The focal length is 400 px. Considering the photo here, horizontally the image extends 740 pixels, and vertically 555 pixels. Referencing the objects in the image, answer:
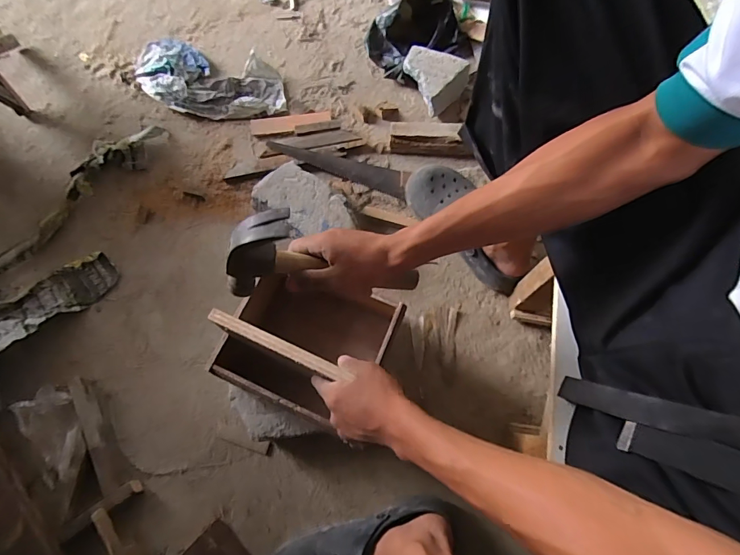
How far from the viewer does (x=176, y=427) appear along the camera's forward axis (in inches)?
26.84

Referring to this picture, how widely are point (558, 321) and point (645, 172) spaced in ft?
0.727

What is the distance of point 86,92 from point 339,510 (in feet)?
3.447

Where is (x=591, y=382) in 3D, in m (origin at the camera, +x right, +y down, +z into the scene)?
(0.218, 0.103, 0.393)

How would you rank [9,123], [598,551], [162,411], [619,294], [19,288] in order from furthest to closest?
[9,123], [19,288], [162,411], [619,294], [598,551]

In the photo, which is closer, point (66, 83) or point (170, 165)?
point (170, 165)

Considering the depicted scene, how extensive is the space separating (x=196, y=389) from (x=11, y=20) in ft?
3.595

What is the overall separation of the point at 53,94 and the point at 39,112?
57 mm

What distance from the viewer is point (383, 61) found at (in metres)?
0.904

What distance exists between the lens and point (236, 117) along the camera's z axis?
88.4 centimetres

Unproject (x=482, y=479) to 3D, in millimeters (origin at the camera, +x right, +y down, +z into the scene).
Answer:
(91, 163, 323)

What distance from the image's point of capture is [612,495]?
0.284m

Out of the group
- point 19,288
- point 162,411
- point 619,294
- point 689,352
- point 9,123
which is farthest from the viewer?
point 9,123

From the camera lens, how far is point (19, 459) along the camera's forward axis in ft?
2.122

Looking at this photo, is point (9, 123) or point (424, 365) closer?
point (424, 365)

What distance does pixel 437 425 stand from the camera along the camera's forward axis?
376mm

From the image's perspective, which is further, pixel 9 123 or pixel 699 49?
pixel 9 123

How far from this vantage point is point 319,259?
1.415 ft

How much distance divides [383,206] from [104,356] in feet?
1.947

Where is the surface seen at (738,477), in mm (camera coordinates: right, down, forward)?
(264, 143, 287)

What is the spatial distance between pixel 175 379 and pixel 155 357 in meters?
0.056

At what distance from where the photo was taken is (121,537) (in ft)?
1.959

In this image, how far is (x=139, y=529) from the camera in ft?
2.008
